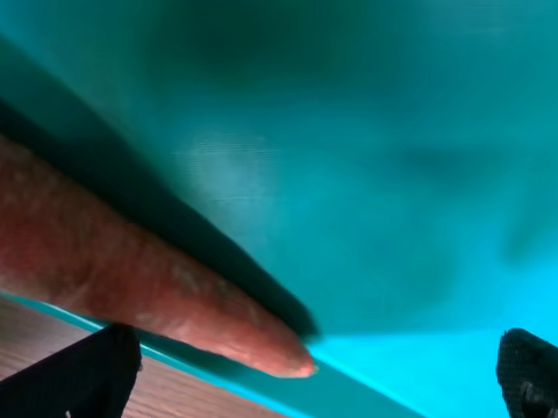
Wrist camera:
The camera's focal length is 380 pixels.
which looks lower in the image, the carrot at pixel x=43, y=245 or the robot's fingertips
The robot's fingertips

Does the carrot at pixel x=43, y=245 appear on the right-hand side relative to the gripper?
No

